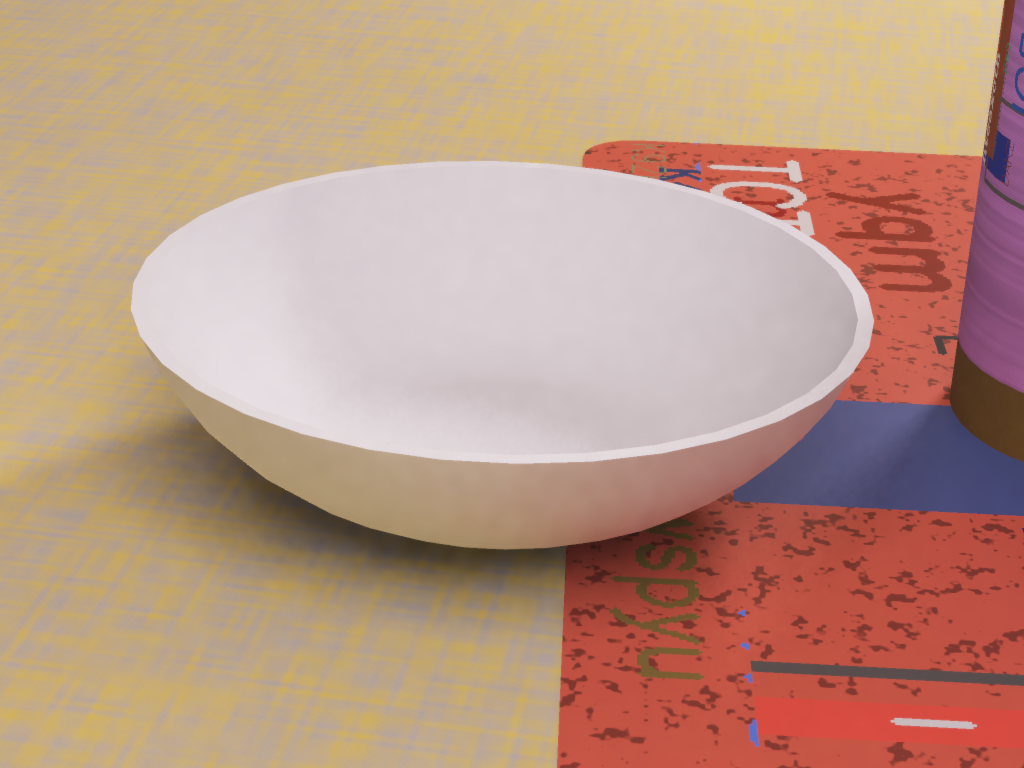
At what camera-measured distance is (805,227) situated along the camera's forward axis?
1.782 ft

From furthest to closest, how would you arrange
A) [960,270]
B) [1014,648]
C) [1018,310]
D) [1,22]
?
1. [1,22]
2. [960,270]
3. [1018,310]
4. [1014,648]

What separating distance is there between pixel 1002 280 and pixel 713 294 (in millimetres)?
61

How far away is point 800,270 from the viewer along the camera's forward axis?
0.432 m

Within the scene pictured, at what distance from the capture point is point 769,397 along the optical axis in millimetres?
418

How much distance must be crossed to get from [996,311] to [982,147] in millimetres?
188

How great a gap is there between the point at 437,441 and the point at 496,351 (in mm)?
41

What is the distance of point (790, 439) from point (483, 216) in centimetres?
12.0

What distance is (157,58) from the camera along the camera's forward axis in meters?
0.653

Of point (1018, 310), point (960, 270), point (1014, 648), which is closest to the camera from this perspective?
point (1014, 648)

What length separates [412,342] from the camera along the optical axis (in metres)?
0.454

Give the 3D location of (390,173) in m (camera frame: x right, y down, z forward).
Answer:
(-0.027, -0.046, 0.462)

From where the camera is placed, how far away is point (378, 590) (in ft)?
1.244

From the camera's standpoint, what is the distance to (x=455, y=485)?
1.142 ft

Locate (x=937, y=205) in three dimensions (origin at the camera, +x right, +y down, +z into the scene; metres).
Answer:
(0.113, -0.047, 0.561)

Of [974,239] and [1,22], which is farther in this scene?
[1,22]

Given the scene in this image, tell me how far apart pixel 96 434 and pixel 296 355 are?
0.044 meters

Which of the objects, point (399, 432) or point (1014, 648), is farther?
point (399, 432)

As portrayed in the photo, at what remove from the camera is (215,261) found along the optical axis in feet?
1.418

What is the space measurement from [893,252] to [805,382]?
0.429 feet

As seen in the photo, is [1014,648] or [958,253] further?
[958,253]

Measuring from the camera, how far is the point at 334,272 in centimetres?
45.4

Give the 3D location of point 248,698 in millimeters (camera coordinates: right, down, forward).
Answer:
(-43, 52, 348)
